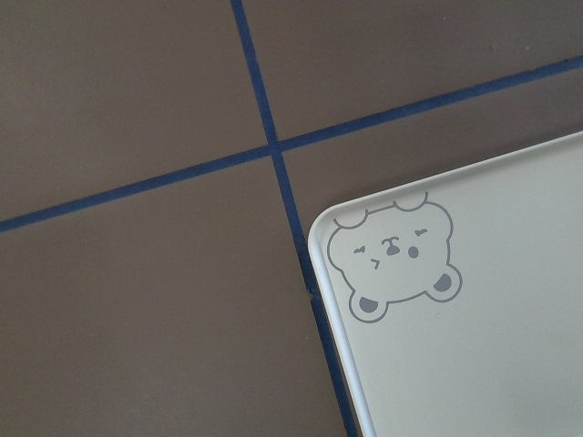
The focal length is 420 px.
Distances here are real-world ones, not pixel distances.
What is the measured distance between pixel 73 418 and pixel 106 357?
68 mm

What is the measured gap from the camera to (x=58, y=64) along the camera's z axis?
39.2 centimetres

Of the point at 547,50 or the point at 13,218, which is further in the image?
the point at 13,218

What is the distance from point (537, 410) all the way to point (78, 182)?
46.6cm

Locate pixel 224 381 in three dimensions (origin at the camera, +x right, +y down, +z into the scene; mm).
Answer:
(-62, 149, 392)

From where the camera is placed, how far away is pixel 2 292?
0.40m

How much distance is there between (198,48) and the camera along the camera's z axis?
0.39 meters

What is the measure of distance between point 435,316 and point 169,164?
10.91 inches

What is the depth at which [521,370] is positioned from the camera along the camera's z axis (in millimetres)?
376

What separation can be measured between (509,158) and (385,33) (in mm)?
156

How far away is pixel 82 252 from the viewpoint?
1.299ft

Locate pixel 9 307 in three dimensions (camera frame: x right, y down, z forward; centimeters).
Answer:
(-26.8, 8.2, 40.1)

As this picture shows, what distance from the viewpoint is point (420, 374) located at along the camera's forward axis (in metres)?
0.38

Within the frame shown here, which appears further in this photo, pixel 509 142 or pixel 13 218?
pixel 13 218

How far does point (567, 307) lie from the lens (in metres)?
0.37

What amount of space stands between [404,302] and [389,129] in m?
0.15

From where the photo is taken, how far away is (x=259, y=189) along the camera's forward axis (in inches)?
15.20

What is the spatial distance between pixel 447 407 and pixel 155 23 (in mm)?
436

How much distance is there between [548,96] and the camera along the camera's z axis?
37.1 centimetres

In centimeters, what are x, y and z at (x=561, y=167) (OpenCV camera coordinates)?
(23.7, -4.7, 37.1)
